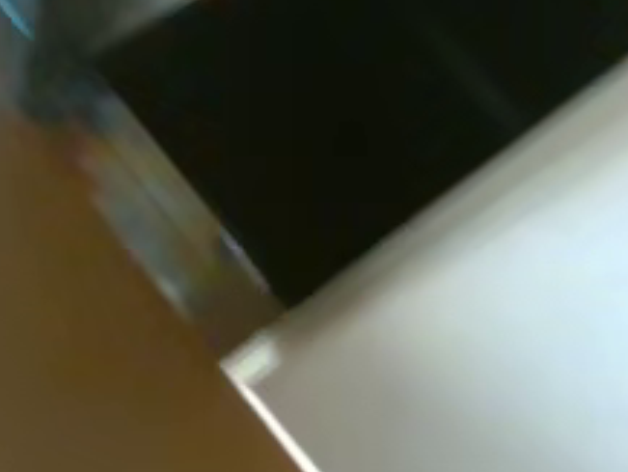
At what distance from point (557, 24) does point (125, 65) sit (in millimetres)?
579

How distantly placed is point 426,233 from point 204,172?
421mm

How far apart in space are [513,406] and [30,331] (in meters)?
0.490

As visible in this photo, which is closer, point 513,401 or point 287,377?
point 513,401

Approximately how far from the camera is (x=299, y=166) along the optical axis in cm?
108.1

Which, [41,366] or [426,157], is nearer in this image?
[41,366]

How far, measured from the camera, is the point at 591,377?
59.6 cm

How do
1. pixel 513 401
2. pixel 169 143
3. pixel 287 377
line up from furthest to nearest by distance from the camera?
pixel 169 143 > pixel 287 377 > pixel 513 401

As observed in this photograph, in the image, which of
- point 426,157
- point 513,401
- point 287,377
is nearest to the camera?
point 513,401

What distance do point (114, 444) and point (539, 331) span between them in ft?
1.566

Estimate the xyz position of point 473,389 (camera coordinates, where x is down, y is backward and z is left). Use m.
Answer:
(0.110, -0.698, -0.112)

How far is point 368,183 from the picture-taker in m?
1.103

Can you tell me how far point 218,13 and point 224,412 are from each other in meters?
0.470

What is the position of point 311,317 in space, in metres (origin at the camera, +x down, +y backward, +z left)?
(0.073, -0.858, 0.005)

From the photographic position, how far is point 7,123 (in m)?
0.991

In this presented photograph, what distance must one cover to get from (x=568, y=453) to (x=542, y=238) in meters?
0.179

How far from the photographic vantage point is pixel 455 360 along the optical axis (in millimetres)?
691

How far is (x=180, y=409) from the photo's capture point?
94.9 cm

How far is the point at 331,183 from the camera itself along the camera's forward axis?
3.566 ft

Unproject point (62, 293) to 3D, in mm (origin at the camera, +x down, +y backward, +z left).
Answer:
(60, -946, 260)

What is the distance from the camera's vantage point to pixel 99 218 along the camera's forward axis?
989 mm

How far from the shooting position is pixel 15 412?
888mm

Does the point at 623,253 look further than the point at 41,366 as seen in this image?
No
